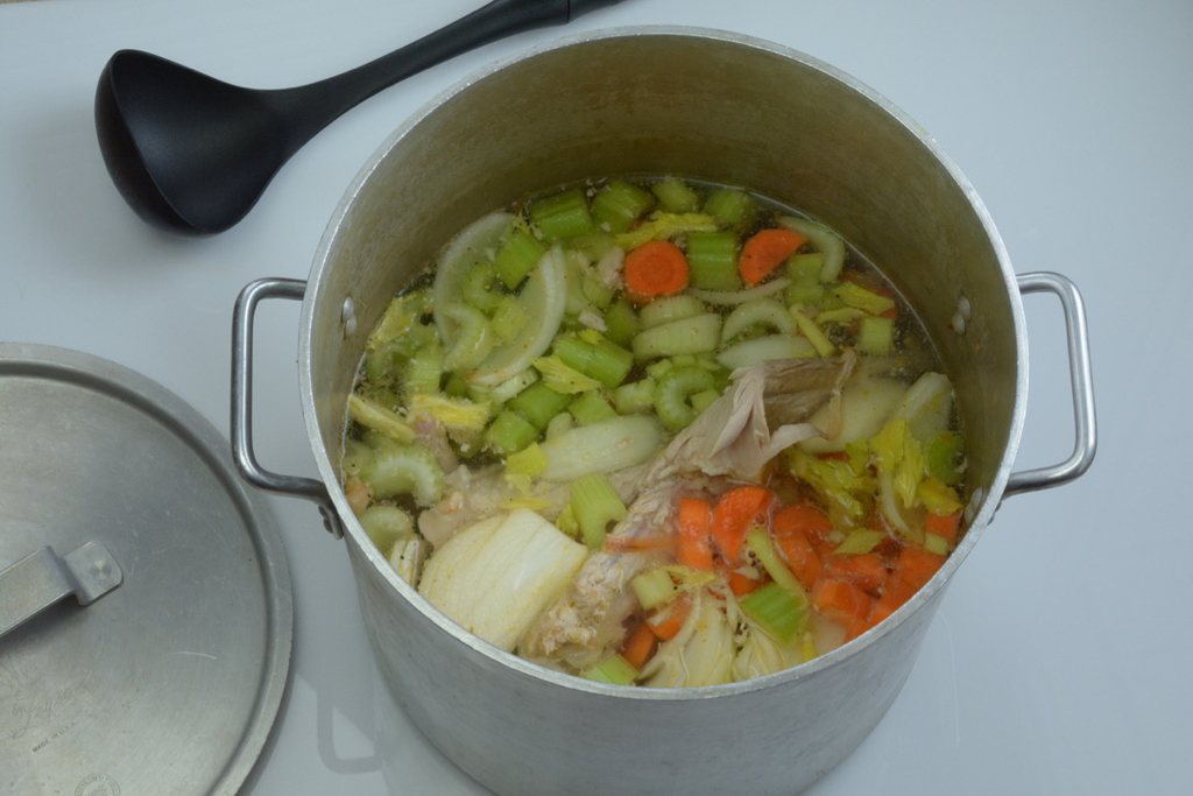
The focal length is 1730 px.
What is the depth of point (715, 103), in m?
0.74
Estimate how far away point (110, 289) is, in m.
0.79
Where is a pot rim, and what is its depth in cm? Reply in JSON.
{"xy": [686, 694], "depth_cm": 56.9}
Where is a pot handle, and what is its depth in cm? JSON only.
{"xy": [246, 401], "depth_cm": 63.6}
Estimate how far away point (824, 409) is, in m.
0.73
